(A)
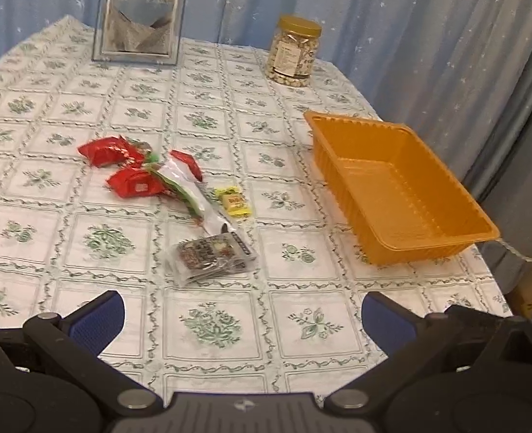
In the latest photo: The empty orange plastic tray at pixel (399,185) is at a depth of 574 mm.
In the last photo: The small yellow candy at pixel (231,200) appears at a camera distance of 425 mm.
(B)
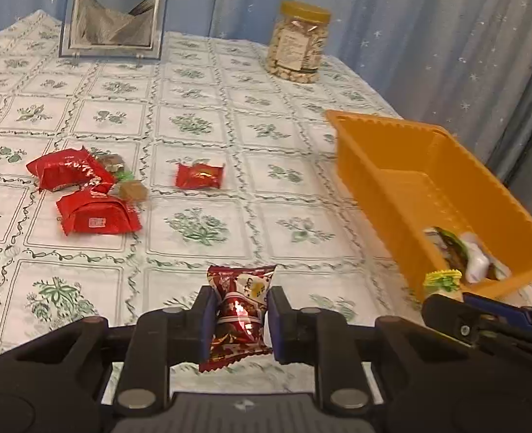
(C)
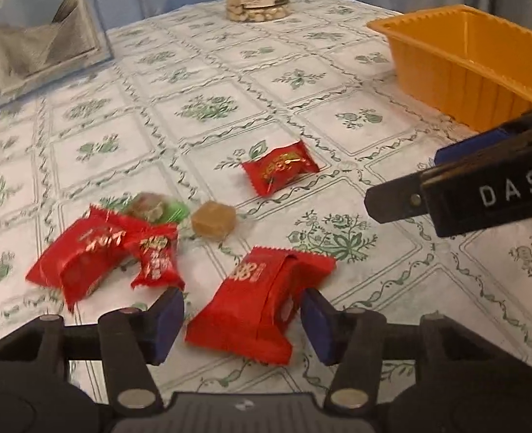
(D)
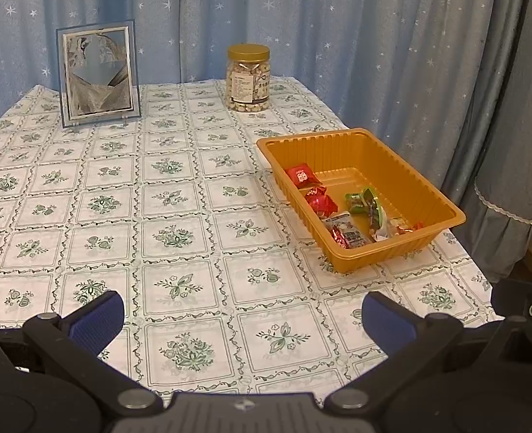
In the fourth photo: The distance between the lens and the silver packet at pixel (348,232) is 473 mm.
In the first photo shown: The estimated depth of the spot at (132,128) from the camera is 498 mm.
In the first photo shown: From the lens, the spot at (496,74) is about 1132 mm away.
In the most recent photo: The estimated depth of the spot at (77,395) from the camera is 56 mm.
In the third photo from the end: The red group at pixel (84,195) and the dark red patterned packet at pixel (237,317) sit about 195 mm from each other.
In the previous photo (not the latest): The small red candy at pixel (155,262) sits 174 mm from the camera.
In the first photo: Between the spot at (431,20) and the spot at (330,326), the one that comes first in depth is the spot at (330,326).
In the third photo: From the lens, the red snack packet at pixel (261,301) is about 144 mm away.
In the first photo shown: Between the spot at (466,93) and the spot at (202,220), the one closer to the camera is the spot at (202,220).
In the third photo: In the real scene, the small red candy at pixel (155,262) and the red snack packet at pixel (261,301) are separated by 62 mm, point to point.
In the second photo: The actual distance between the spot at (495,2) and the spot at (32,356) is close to 1346 mm.
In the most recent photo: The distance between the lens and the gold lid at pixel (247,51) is 741 mm.
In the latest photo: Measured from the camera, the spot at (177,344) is 352 mm away.
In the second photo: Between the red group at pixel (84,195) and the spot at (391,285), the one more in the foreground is the red group at pixel (84,195).
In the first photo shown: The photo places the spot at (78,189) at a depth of 384 mm.
